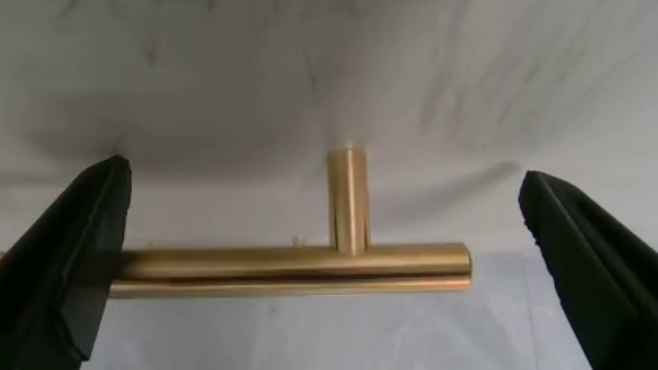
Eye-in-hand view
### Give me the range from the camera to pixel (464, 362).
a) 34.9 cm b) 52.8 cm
b) 52.8 cm

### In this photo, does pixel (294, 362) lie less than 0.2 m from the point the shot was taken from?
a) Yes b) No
b) No

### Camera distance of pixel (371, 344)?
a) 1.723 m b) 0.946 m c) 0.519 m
c) 0.519 m

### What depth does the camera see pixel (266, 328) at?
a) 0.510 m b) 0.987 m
a) 0.510 m

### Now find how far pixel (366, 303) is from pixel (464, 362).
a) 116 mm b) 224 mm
a) 116 mm

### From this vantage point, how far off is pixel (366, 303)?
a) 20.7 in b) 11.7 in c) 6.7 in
a) 20.7 in

